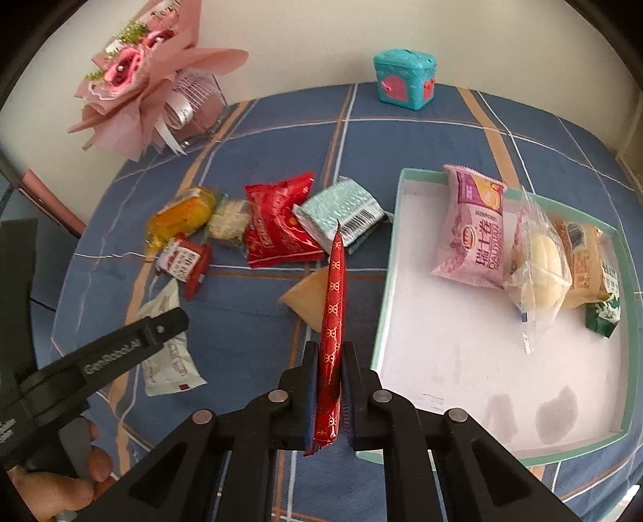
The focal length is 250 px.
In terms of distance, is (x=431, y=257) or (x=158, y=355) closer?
(x=158, y=355)

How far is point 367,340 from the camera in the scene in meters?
0.181

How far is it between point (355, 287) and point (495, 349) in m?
0.126

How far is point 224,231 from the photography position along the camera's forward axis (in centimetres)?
22.8

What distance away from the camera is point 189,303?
226mm

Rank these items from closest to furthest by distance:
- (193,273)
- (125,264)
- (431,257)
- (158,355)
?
(158,355) < (431,257) < (193,273) < (125,264)

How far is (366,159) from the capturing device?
0.250 meters

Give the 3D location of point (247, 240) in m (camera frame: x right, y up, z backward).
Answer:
(-0.069, 0.038, -0.210)

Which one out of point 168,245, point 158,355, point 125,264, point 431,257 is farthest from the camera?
point 125,264

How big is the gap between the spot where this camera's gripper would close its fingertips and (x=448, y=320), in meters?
0.102

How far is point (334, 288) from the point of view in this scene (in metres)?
0.116

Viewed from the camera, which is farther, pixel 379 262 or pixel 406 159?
pixel 406 159

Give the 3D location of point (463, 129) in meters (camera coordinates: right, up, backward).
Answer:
(0.185, 0.207, -0.248)

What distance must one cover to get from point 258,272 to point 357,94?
346 millimetres

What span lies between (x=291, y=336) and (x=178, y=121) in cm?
33.3

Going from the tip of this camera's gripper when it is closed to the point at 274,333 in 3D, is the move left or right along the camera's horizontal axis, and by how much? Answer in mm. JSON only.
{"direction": "left", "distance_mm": 43}

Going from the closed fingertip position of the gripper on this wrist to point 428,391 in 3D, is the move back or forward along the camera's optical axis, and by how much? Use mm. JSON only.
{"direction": "forward", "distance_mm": 26}

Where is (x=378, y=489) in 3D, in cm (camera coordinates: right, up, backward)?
(3.9, -15.2, -13.1)

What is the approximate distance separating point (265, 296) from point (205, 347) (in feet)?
0.249

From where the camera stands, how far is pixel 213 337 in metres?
0.206

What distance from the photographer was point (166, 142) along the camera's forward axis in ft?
0.985

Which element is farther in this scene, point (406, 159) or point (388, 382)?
point (406, 159)

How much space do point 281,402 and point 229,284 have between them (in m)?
0.175

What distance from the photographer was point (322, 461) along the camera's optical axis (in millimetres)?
149

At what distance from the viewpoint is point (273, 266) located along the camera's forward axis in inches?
8.76

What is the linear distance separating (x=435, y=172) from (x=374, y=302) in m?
0.130

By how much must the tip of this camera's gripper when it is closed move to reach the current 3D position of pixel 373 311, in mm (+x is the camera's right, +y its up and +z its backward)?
(36, 14, -59)
